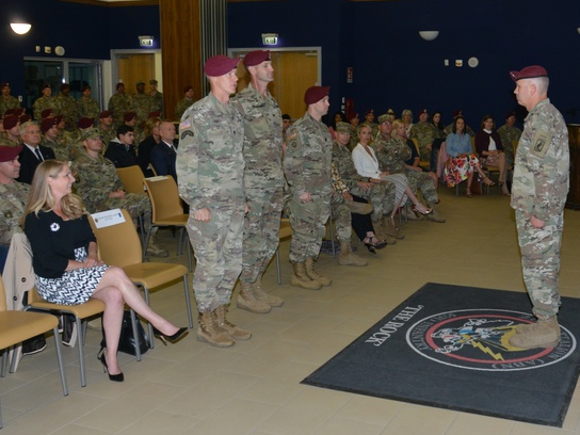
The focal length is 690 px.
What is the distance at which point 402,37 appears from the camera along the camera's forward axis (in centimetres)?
1348

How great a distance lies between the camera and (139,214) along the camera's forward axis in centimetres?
717

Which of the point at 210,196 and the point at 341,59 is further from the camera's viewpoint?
the point at 341,59

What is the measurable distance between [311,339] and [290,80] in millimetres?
10291

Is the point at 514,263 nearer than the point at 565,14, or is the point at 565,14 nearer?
the point at 514,263

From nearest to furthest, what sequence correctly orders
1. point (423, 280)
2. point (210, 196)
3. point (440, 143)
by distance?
point (210, 196) < point (423, 280) < point (440, 143)

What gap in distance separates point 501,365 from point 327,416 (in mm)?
1184

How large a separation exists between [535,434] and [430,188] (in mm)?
5683

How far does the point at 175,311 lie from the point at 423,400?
7.88 ft

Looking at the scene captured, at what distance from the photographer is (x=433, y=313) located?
5.15 meters

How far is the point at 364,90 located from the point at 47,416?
1119 cm

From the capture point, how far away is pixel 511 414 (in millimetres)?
3544

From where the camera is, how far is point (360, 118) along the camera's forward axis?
44.0ft

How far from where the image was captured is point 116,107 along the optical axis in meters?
14.8

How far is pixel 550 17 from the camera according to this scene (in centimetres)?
1190

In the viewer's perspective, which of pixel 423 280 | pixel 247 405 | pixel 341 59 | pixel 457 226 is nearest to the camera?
pixel 247 405

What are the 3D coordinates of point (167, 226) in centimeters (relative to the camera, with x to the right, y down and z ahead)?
(-108, 7, 648)

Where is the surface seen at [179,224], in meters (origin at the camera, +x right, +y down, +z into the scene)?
(-0.96, 0.05, 6.41)

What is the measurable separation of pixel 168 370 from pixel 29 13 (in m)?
12.1

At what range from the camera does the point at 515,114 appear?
12.1 m

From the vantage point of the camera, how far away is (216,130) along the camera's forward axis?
4543mm

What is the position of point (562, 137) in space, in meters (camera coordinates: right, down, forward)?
(1.66, -0.49, 4.04)
